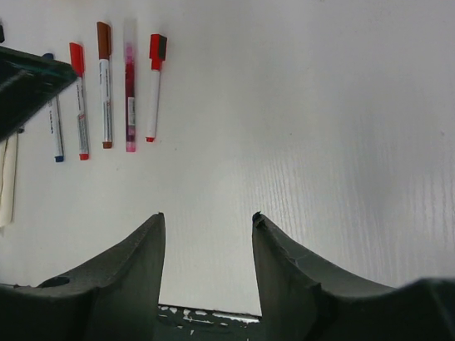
Prompt: The red-capped at (x=159, y=42) left or right of gripper?
[A] right
[B] left
Response: B

Prompt: In the photo, is the pen at (x=76, y=49) further right or further left than the red-capped at (x=159, y=42)?
[A] right
[B] left
Response: B

Prompt: Based on the image, should the gripper go right or left to steer clear of the cap at (x=104, y=28)?
[A] right
[B] left
Response: A

